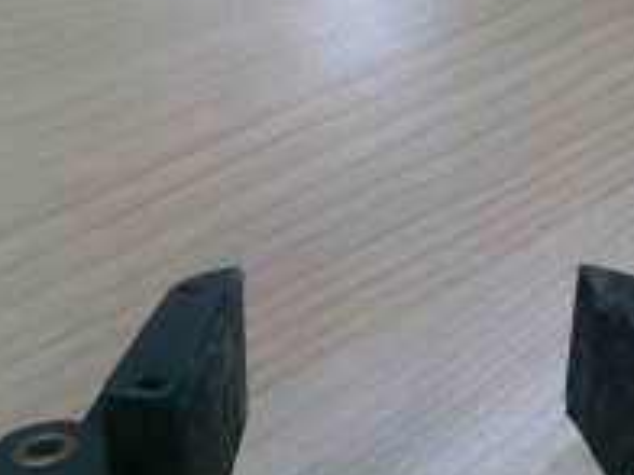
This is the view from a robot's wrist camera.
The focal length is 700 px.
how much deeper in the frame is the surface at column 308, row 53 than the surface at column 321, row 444 8.1 cm
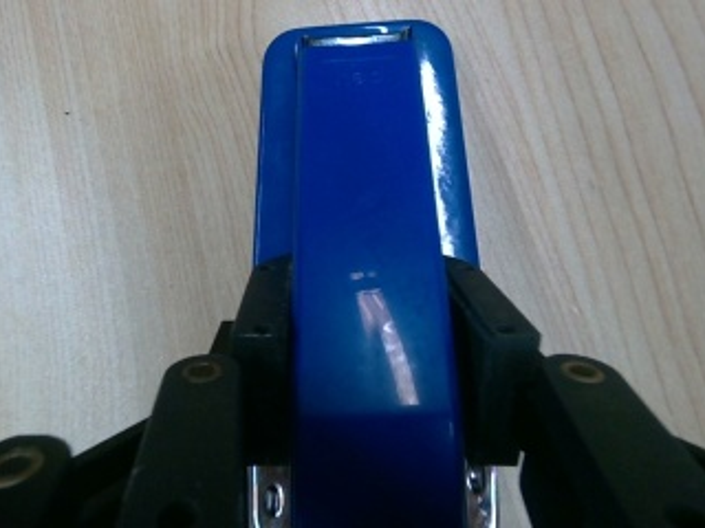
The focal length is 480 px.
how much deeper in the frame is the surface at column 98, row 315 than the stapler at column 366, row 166 3.8 cm
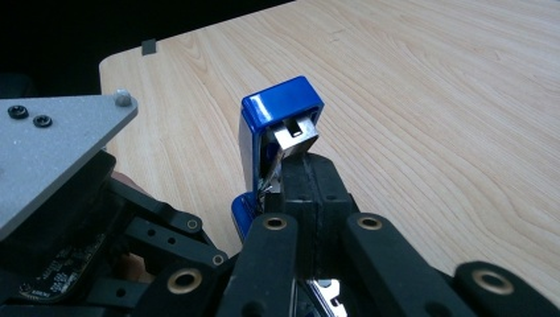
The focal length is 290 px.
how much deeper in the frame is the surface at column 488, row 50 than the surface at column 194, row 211 10.9 cm
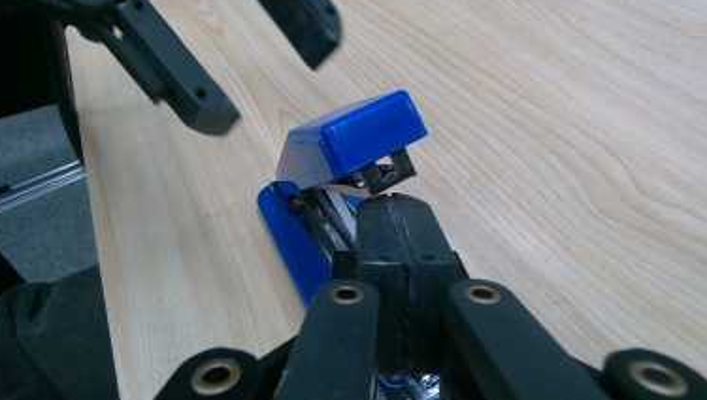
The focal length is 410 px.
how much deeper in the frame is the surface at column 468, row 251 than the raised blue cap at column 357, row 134 10.2 cm
